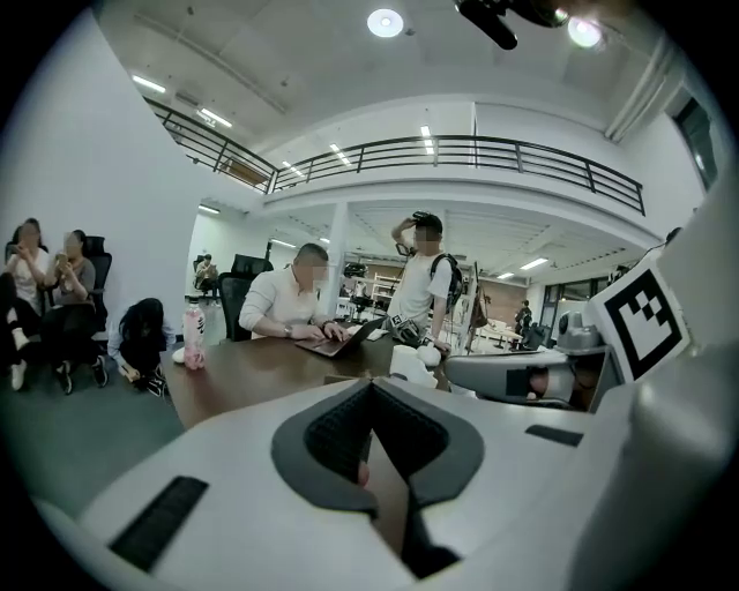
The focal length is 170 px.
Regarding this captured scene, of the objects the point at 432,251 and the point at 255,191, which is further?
the point at 255,191

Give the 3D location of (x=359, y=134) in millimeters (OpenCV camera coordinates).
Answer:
(-311, -4352, 3712)

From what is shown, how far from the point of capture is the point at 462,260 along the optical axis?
2104 millimetres

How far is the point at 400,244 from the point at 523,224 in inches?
109.85

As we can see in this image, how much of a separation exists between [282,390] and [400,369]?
38.9 centimetres

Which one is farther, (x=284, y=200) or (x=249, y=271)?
(x=284, y=200)

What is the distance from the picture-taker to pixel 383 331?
1.199 m

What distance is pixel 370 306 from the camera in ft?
8.765

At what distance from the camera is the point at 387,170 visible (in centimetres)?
226.8

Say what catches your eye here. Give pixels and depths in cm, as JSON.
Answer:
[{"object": "table", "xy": [247, 371], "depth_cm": 44.5}]

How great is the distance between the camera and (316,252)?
91.5 cm

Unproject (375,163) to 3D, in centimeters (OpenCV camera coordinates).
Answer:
(8.1, -232.9, 264.0)

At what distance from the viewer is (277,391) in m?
0.395

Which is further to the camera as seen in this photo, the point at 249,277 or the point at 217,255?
the point at 217,255

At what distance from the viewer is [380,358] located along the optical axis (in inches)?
29.91

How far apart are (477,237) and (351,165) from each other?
302.0 centimetres

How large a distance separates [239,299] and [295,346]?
0.692 meters

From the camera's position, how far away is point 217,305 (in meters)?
3.626
